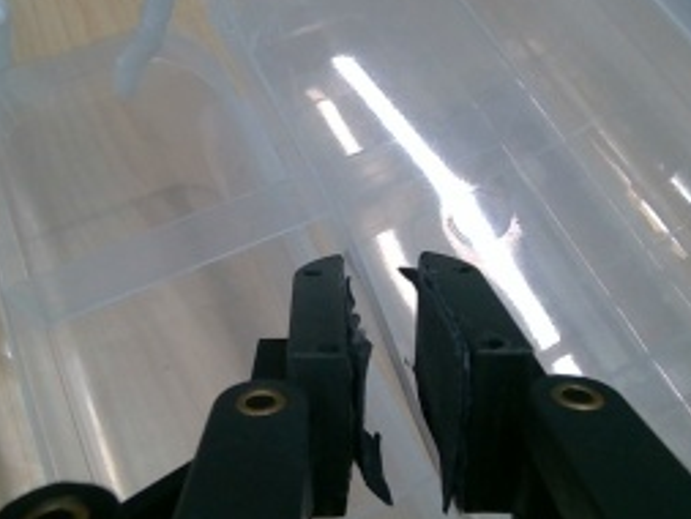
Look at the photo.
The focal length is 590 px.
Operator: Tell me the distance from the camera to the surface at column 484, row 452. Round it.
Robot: 8 centimeters
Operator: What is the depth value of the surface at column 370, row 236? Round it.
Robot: 32 centimeters
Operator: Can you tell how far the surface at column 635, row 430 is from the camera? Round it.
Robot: 6 centimeters
